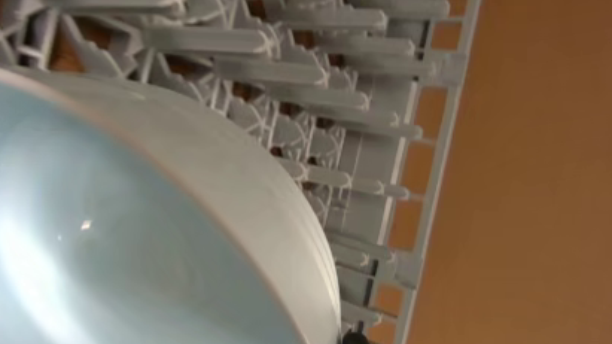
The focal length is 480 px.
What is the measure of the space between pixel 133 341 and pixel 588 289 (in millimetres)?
488

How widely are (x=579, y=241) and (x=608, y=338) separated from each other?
101 mm

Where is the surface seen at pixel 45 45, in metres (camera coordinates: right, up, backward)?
(-0.112, 0.054, -0.214)

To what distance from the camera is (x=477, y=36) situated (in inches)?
22.05

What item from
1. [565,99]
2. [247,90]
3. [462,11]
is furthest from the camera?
[565,99]

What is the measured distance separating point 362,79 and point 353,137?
5.8 centimetres

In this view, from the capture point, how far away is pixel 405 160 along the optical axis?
0.460 meters

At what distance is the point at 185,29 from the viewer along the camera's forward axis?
24.5cm

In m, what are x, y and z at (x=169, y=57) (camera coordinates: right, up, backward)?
(-0.077, 0.065, -0.278)

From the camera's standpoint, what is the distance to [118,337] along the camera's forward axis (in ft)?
0.518

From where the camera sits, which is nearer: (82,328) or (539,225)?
(82,328)

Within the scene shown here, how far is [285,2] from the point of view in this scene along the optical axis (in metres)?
0.328

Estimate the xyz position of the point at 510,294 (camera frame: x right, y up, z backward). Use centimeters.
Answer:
(22.8, -13.7, -52.5)

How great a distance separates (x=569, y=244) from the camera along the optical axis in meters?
0.499

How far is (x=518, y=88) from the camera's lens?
534 mm

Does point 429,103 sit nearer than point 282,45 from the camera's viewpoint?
No

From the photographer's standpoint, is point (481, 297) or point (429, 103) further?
point (481, 297)

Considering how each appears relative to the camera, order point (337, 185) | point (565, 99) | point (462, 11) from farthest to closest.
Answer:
point (565, 99) > point (462, 11) > point (337, 185)

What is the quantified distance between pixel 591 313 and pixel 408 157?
25.8 cm

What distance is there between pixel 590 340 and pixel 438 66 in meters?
0.326

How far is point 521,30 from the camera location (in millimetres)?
536

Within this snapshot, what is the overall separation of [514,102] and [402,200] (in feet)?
0.634

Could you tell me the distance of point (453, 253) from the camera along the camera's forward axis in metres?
0.559
